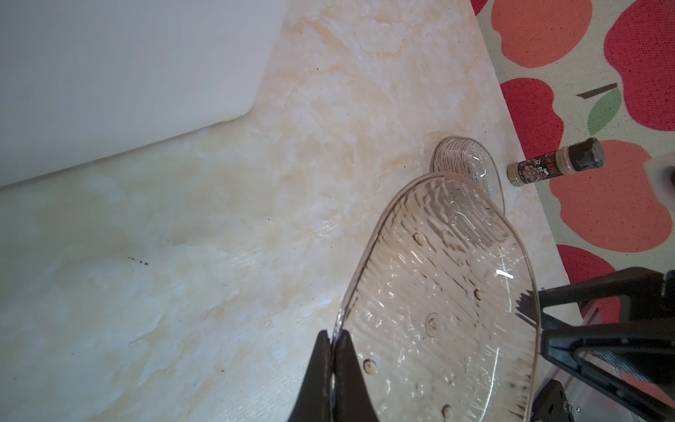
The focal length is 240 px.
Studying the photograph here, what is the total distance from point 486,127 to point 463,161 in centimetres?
10.2

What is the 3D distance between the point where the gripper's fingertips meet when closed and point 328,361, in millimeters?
20

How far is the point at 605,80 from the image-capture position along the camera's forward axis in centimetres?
38.2

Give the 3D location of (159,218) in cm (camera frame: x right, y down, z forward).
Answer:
(-14.0, 0.9, 19.0)

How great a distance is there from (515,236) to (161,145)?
270 millimetres

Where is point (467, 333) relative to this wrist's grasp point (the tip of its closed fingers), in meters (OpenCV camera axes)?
(0.075, 0.014, 0.036)

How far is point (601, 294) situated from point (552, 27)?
48.7 centimetres

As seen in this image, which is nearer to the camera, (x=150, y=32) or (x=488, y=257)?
(x=150, y=32)

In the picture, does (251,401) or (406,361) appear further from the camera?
(251,401)

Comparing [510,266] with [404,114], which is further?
[404,114]

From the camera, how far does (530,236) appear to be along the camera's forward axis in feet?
1.343

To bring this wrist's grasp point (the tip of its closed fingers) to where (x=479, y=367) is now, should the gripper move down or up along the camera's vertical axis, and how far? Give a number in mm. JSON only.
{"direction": "down", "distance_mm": 32}

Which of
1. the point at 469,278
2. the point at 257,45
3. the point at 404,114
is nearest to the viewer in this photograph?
the point at 469,278

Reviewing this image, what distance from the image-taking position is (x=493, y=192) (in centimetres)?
37.2

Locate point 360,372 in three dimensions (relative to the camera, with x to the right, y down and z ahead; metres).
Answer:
(0.008, 0.046, 0.070)

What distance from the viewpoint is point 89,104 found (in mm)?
128

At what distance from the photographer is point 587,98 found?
405 mm

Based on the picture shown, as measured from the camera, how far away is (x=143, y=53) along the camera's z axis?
117 mm

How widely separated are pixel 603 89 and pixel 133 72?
619mm

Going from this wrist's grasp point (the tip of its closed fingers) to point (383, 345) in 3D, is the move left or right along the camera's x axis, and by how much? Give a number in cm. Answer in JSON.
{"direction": "right", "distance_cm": 2.4}

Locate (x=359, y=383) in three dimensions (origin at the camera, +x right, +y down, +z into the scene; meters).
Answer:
(0.008, 0.047, 0.067)

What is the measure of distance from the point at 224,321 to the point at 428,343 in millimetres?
161

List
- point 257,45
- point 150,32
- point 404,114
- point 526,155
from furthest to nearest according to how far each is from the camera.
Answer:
point 526,155, point 404,114, point 257,45, point 150,32

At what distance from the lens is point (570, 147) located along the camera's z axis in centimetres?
34.1

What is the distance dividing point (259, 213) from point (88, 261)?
123 millimetres

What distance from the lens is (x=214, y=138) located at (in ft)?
0.713

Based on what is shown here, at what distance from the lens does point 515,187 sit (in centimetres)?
41.4
